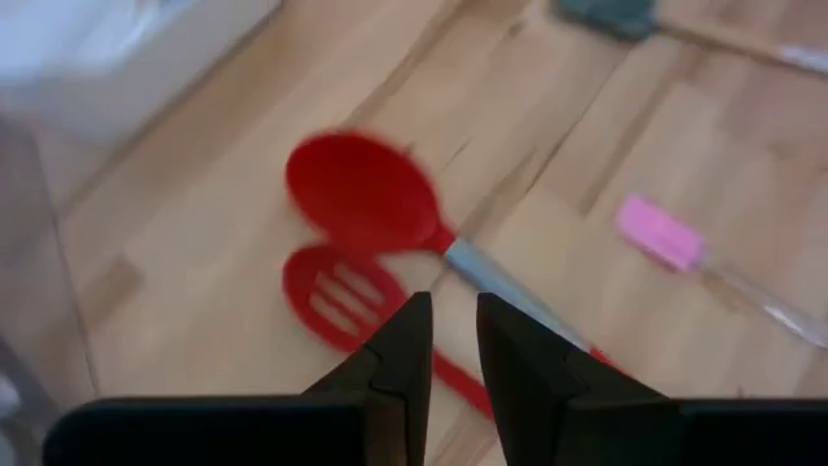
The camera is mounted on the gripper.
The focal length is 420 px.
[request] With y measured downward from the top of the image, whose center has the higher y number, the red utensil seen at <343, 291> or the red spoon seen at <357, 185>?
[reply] the red utensil
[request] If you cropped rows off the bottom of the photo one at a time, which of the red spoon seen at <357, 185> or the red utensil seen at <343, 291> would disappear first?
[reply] the red utensil
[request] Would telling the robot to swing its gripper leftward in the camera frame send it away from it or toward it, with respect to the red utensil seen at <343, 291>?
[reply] toward it
